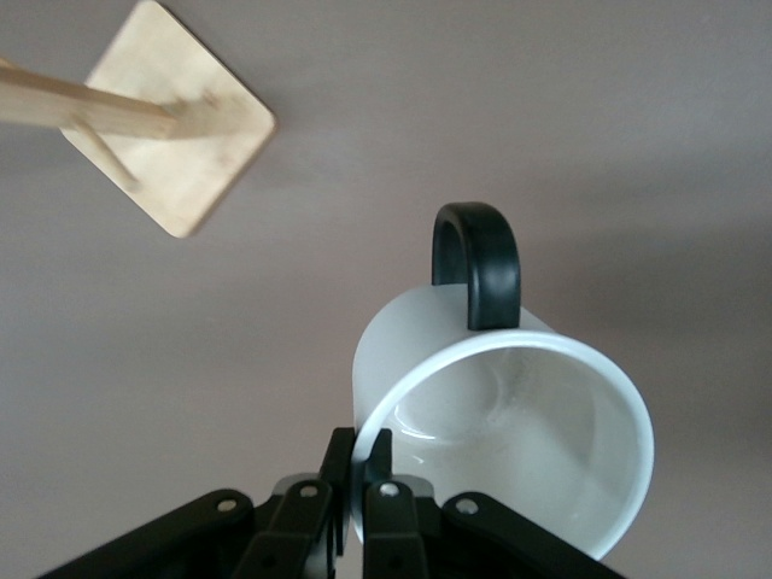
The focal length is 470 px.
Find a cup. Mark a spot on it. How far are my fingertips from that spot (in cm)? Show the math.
Where the fingertips would meet: pixel (360, 471), depth ≈ 16.4 cm
Cup: pixel (499, 407), depth ≈ 21.9 cm
Ahead = object depth − fingertip depth = 21.9 − 16.4 = 5.5 cm
Right of the fingertips ≈ 6.2 cm
Down from the fingertips ≈ -0.9 cm
Straight-line distance = √(ahead² + right² + down²) = √(5.5² + 6.2² + (-0.9)²) = 8.3 cm
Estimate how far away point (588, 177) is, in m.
0.427
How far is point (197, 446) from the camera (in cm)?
54.4
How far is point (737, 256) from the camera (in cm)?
43.0
